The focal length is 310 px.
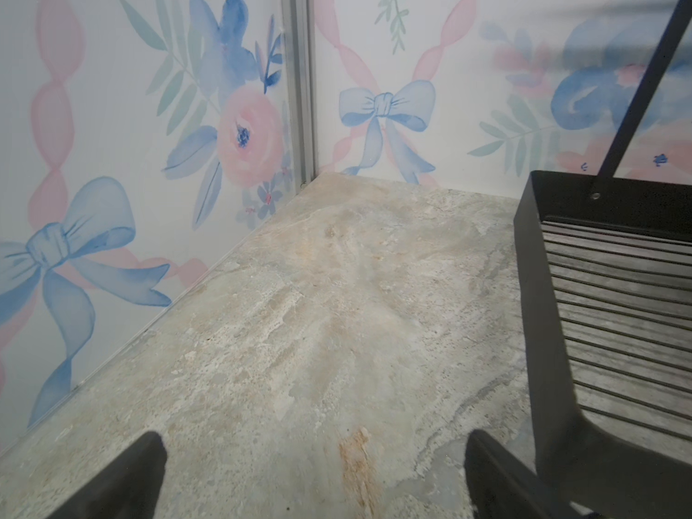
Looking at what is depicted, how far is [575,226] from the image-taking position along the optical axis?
0.360 meters

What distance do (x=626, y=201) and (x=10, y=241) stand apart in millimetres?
521

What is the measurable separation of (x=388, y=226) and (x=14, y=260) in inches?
13.65

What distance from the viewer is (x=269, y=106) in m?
0.443

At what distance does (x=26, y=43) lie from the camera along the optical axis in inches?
7.25

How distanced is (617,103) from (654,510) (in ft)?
1.316

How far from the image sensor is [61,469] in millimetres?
164

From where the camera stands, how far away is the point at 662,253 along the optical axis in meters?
0.336

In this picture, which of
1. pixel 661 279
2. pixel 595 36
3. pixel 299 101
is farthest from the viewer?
pixel 299 101

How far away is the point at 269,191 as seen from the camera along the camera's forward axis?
486 millimetres

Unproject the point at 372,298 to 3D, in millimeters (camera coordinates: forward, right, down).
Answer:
(288, 23, 35)

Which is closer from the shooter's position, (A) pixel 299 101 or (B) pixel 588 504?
(B) pixel 588 504

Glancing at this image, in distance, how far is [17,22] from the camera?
17.8 cm

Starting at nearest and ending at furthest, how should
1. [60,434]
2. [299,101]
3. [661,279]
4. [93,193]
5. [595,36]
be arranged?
[60,434] → [93,193] → [661,279] → [595,36] → [299,101]

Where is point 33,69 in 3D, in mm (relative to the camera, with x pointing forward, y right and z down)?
(190, -208, -118)

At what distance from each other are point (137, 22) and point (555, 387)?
38.0 cm

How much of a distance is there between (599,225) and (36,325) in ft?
1.722

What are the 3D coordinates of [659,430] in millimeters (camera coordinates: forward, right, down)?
(204, 187, 97)

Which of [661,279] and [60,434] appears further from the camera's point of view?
[661,279]

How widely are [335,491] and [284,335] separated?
4.44 inches

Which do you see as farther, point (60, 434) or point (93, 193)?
point (93, 193)

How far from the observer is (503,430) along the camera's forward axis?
0.199 metres

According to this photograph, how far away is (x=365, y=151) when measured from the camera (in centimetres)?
51.7
